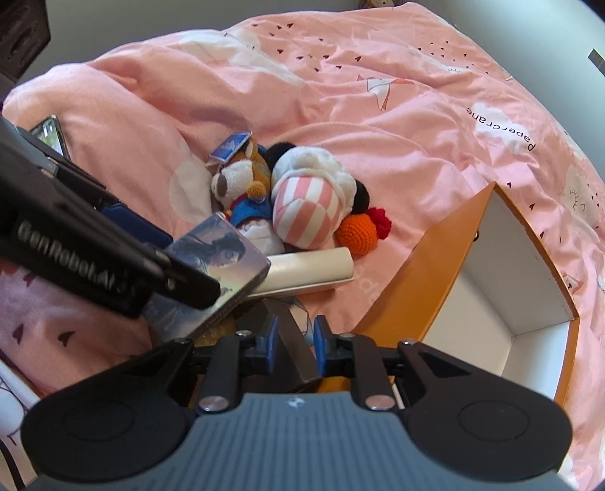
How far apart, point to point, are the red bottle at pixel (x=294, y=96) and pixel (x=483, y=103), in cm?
not in frame
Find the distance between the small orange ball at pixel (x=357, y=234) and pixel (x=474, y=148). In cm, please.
approximately 34.3 cm
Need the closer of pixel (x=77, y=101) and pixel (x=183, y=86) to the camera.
pixel (x=77, y=101)
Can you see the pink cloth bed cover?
yep
